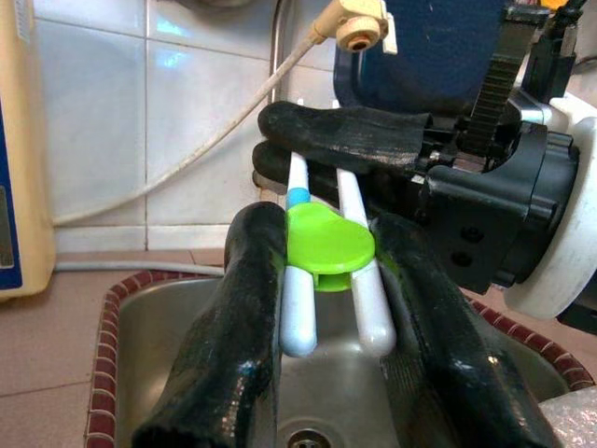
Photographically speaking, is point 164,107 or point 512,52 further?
point 164,107

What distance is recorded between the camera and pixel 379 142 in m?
0.13

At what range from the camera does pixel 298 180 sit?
128mm

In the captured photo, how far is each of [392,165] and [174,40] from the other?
1.495ft

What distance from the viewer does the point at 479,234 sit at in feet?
0.36

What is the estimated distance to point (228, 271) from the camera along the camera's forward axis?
78 millimetres

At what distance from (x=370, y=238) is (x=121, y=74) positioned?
47.3cm

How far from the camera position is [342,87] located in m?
0.57

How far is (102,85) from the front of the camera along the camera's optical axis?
0.45 metres

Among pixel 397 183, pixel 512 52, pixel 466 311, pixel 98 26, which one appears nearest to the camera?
pixel 466 311

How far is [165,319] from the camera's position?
1.463 ft

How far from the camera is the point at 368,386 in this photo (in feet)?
1.77

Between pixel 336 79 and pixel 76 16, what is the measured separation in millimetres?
347

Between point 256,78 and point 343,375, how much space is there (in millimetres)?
447

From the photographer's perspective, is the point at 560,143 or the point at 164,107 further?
the point at 164,107

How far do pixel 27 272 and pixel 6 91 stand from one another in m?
0.15

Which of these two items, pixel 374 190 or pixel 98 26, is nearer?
pixel 374 190

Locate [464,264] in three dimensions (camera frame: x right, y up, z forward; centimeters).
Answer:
(5.3, -1.3, 12.0)

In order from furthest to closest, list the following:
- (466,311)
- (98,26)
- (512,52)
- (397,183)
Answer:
(98,26) > (397,183) > (512,52) > (466,311)

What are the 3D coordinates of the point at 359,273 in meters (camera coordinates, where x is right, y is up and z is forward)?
(0.014, -0.012, 0.087)

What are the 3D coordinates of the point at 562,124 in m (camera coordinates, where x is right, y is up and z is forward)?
(0.090, 0.034, 0.128)

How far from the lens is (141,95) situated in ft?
1.55

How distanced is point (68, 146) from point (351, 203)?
17.91 inches
